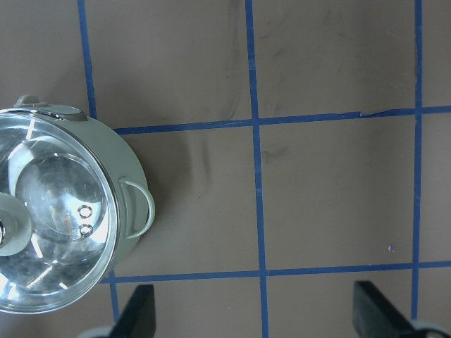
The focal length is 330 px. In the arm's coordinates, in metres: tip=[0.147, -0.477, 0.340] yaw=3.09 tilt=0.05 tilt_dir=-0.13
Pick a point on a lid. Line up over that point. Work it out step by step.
Lid: pixel (58, 204)
Going straight down, the gripper lands at: (246, 187)
Offset right in the picture ≈ -0.253 m
Offset up in the picture ≈ -0.011 m
Picture right, in the arm's axes = (cos(yaw), sin(yaw)) = (cos(3.09), sin(3.09)) = (-0.999, 0.052)
Picture up, in the arm's axes = (-sin(yaw), cos(yaw)) = (-0.052, -0.999)
Move = offset right · picture right + offset up · picture up = -0.253 · (-0.999, 0.052) + (-0.011) · (-0.052, -0.999) = (0.253, -0.002) m
Goal = tip + move = (0.147, -0.477) + (0.253, -0.002) = (0.400, -0.479) m
Length of the move = √(0.253² + (-0.002)²) = 0.253 m
Lined up before moving (within 0.02 m)? 0.253 ≥ 0.02, so no
